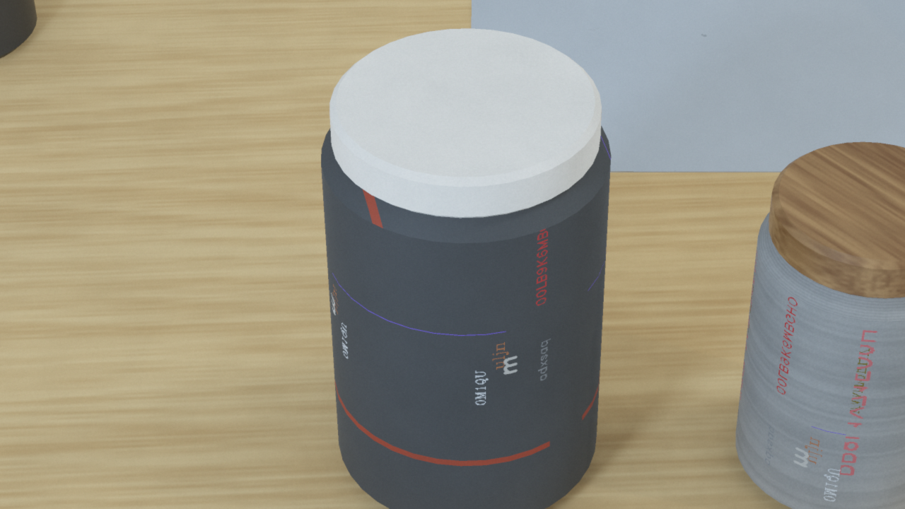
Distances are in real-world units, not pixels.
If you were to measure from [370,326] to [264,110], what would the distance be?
0.26 m

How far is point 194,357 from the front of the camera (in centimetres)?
73.1

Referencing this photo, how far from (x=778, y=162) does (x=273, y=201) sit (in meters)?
0.21

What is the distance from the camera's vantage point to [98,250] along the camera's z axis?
0.78 metres

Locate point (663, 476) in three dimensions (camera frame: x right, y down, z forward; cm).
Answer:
(7.2, 7.6, 68.1)

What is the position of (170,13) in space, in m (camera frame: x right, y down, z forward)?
(-0.130, -0.111, 0.913)

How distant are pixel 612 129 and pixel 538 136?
25.6 cm

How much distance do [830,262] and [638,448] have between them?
12.5cm

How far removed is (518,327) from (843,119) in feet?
0.95

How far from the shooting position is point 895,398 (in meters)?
0.62

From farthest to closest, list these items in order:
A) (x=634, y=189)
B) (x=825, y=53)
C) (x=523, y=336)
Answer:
1. (x=825, y=53)
2. (x=634, y=189)
3. (x=523, y=336)

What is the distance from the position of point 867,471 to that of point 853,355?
0.05 m

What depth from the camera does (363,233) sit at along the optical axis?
0.59 m

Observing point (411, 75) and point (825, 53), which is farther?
point (825, 53)

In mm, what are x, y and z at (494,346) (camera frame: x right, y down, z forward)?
(13, 28, 606)

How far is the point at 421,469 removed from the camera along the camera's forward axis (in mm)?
642

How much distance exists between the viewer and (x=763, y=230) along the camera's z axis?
0.63 metres

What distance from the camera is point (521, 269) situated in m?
0.59

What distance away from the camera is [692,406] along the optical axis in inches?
27.87

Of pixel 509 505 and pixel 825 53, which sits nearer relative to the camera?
pixel 509 505

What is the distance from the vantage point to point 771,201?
620 mm

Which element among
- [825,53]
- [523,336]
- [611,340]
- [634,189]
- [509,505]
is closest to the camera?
[523,336]
